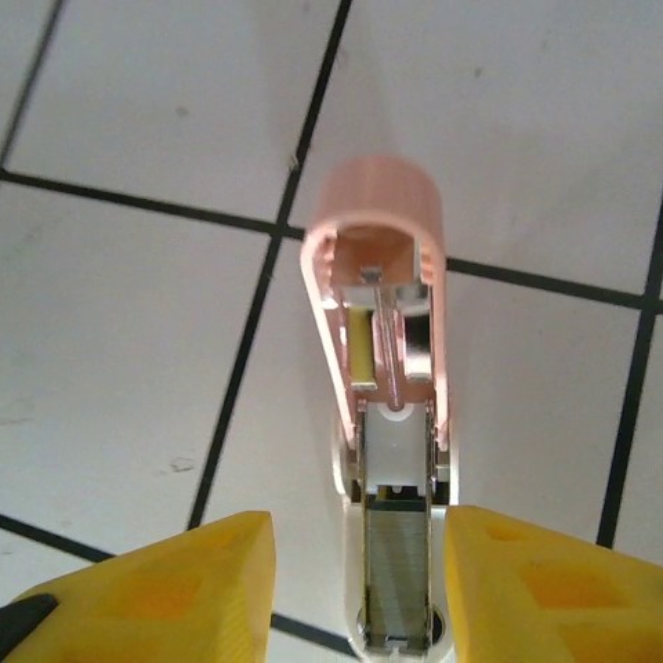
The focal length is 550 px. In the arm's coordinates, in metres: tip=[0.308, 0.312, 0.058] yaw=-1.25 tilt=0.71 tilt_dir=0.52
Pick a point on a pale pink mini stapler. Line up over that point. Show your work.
Pale pink mini stapler: at (375, 258)
Spot straight below the gripper: (377, 523)
Error right in the image ≈ 0.007 m
Error up in the image ≈ 0.044 m
Image right, in the arm's axes = (cos(yaw), sin(yaw)) = (cos(-1.25), sin(-1.25)) = (0.315, -0.949)
Image up, in the arm's axes = (-sin(yaw), cos(yaw)) = (0.949, 0.315)
Move = error right × image right + error up × image up = 0.007 × (0.315, -0.949) + 0.044 × (0.949, 0.315) = (0.044, 0.007) m
Goal = tip + move = (0.308, 0.312) + (0.044, 0.007) = (0.352, 0.319) m
Length of the move = √(0.044² + 0.007²) = 0.045 m
Already lined up (within 0.02 m)? 0.045 ≥ 0.02, so no
